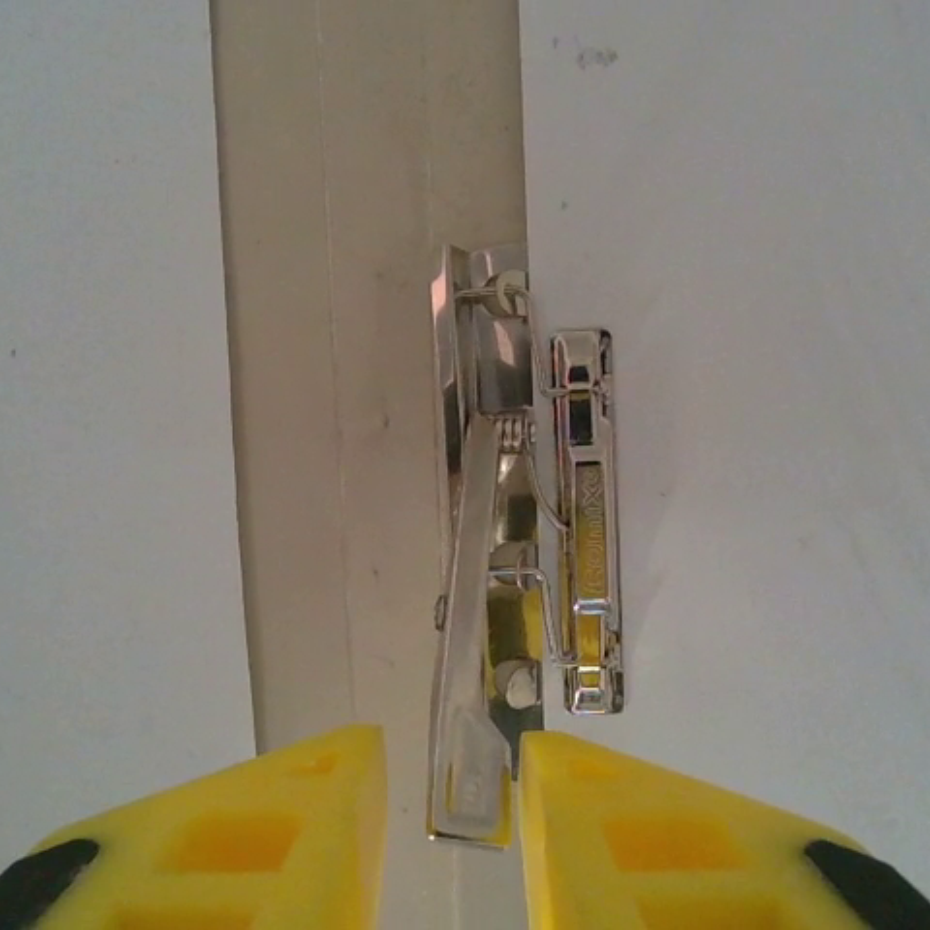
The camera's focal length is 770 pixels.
Prompt: If the photo were cut vertically halfway between the metal clip at (518, 506) and the files at (26, 388), would the files at (26, 388) be on the right or left piece?
Response: left

Prompt: Setting something down next to the metal clip at (518, 506) but not between the metal clip at (518, 506) and the files at (26, 388), which side of the metal clip at (518, 506) should it go, left or right?
Response: right

